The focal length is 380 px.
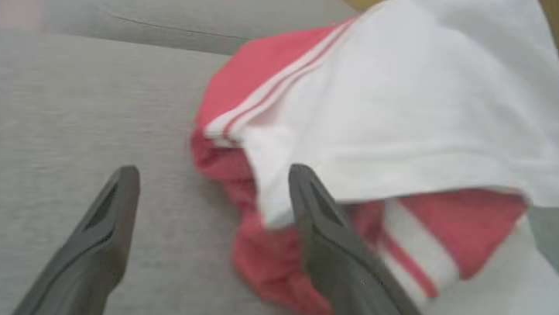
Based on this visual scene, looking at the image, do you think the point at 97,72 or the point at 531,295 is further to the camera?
the point at 97,72

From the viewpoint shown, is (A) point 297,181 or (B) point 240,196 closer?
(A) point 297,181

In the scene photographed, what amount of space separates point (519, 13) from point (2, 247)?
208 millimetres

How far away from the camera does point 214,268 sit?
141 millimetres

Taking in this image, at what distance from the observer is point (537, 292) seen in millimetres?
143

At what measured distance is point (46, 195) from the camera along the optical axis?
133mm

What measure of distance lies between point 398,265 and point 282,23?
47.4 cm

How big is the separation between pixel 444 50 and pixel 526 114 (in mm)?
37

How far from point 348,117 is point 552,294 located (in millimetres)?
93

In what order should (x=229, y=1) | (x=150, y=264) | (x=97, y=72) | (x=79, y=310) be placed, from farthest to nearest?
(x=229, y=1), (x=97, y=72), (x=150, y=264), (x=79, y=310)

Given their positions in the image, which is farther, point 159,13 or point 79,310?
point 159,13

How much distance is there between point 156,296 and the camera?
4.85 inches

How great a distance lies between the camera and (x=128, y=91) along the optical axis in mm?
213

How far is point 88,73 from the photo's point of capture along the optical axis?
8.50 inches

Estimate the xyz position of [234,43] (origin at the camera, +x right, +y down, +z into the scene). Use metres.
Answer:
(-0.057, -0.146, 0.484)

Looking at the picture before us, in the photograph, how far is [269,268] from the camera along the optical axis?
0.135 meters

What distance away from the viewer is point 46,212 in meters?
0.129

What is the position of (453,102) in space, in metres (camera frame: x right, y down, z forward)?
(0.057, -0.018, 0.137)

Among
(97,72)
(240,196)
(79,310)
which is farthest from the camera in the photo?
(97,72)

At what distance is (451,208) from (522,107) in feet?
0.191

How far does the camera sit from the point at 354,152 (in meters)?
0.124

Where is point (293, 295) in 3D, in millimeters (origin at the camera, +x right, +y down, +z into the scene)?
(4, 48, 136)

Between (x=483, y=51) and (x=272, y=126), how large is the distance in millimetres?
87
